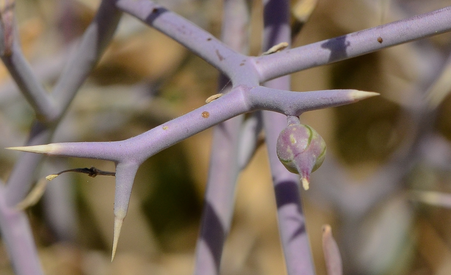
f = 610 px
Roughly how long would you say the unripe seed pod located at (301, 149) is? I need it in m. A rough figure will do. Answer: 0.01
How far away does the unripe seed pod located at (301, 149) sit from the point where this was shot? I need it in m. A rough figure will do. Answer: 0.09
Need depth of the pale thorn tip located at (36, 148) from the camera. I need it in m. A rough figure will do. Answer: 0.09
